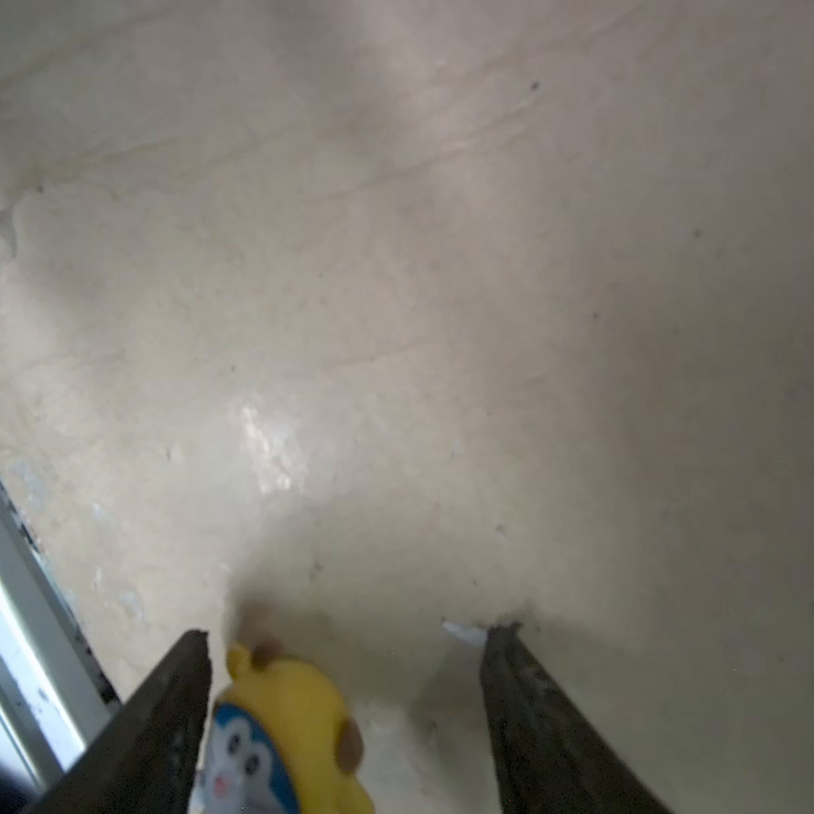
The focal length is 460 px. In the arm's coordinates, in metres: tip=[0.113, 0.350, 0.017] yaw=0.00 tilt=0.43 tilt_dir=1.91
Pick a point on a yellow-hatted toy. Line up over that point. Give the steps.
Yellow-hatted toy: pixel (283, 756)
Where the gripper would land: (346, 640)
Gap right in the image ≈ -0.008 m
Gap up in the image ≈ -0.008 m
Image right, in the arm's axes = (cos(yaw), sin(yaw)) = (cos(0.00), sin(0.00)) = (1.000, 0.000)
Image up, in the arm's axes = (-sin(yaw), cos(yaw)) = (0.000, 1.000)
Move = gap right * image right + gap up * image up = -0.008 * (1.000, 0.000) + (-0.008) * (0.000, 1.000) = (-0.008, -0.008) m
Goal = tip + move = (0.113, 0.350) + (-0.008, -0.008) = (0.105, 0.342) m
Distance to move = sqrt((-0.008)^2 + (-0.008)^2) = 0.011 m
Lined up to begin with (within 0.02 m)? 0.011 < 0.02, so yes
